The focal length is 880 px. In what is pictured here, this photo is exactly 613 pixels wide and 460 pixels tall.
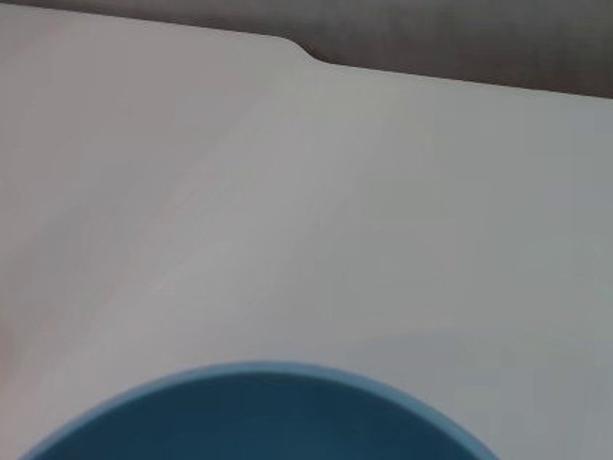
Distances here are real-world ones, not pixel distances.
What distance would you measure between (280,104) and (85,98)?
14.8 cm

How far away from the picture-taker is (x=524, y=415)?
1.091 ft

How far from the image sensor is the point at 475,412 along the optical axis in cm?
33.9

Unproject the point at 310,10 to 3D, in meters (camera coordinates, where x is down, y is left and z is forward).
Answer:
(-0.150, -0.003, 0.611)

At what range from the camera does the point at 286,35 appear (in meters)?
0.642

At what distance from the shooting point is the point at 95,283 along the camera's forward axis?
45.7cm

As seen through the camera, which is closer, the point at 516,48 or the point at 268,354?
the point at 268,354

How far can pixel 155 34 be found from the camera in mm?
683

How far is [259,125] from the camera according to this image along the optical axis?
21.55 inches

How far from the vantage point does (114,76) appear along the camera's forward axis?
0.642 m

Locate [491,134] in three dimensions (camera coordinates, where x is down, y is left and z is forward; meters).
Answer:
(-0.053, -0.103, 0.486)

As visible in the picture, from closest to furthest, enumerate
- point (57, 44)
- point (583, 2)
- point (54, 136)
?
1. point (583, 2)
2. point (54, 136)
3. point (57, 44)

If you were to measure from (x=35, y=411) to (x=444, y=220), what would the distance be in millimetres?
208

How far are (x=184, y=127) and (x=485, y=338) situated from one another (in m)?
0.273

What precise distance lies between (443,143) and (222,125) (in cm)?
14.6

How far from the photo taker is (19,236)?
0.506 meters

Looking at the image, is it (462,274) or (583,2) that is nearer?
(462,274)

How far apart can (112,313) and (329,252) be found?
0.109 m

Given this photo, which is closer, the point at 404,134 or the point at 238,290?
the point at 238,290

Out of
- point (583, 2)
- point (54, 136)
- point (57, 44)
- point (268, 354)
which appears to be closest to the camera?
point (268, 354)

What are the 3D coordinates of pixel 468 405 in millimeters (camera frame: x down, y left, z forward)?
(69, -63, 342)

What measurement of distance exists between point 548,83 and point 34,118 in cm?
34.1

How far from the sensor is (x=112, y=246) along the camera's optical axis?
479mm
